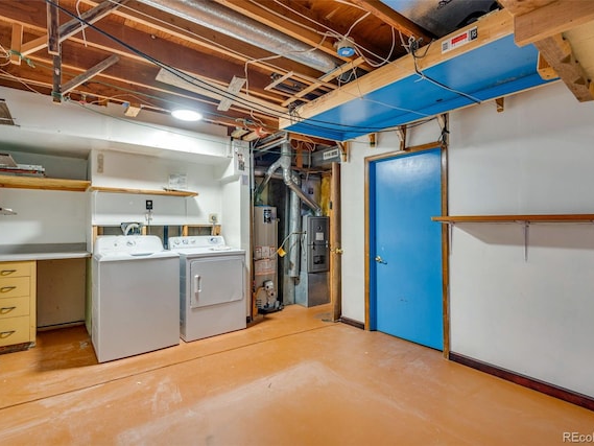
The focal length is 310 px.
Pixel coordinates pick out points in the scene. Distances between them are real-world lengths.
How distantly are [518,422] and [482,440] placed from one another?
350 millimetres

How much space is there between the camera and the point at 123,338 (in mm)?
2937

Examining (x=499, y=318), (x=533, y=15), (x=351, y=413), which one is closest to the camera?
(x=533, y=15)

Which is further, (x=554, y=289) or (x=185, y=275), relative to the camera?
(x=185, y=275)

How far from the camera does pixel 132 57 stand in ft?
7.93

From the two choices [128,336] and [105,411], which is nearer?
[105,411]

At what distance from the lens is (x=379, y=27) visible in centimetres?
208

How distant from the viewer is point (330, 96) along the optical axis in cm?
266

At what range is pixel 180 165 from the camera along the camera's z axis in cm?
410

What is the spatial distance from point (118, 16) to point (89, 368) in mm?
2799

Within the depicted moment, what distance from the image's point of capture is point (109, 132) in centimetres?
314

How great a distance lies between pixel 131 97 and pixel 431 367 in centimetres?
369

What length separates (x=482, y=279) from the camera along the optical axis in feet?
8.70

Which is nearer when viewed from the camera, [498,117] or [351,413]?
[351,413]

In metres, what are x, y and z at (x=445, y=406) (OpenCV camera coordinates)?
(1.02, 1.26, 2.12)

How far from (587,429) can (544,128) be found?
2.00 meters

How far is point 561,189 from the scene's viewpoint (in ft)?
7.31

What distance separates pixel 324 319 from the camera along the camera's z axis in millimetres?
4106

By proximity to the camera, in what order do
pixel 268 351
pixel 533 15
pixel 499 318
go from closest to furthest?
pixel 533 15 → pixel 499 318 → pixel 268 351

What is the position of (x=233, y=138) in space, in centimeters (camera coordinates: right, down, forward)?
(-82, -109, 397)

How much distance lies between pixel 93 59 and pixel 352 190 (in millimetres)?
2855

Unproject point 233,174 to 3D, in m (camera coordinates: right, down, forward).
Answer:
(-0.82, -0.62, 4.00)

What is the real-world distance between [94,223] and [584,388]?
4603mm
